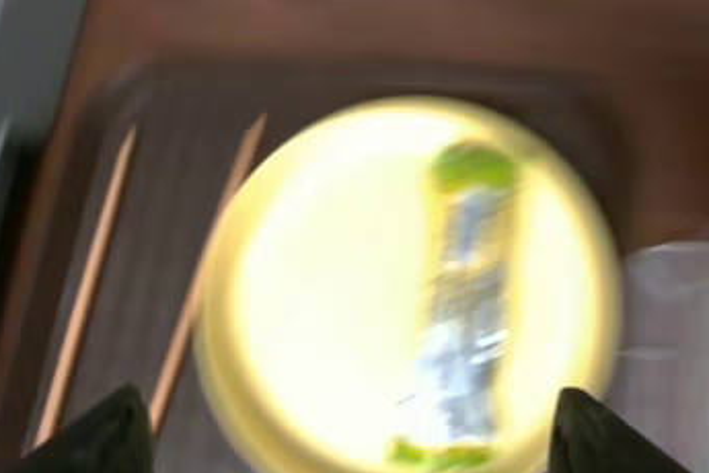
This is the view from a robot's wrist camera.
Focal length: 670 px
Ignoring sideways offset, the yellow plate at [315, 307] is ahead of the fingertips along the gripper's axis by 204 mm.
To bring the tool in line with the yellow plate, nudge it left.
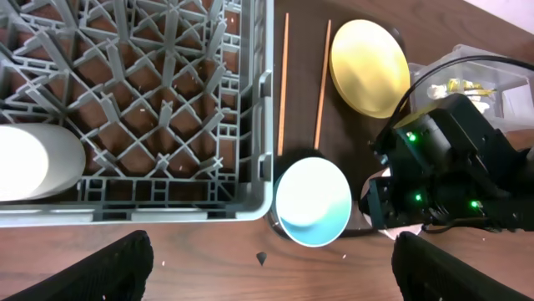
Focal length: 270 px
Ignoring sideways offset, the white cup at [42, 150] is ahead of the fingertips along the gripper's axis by 119 mm.
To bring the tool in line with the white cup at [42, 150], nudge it left.
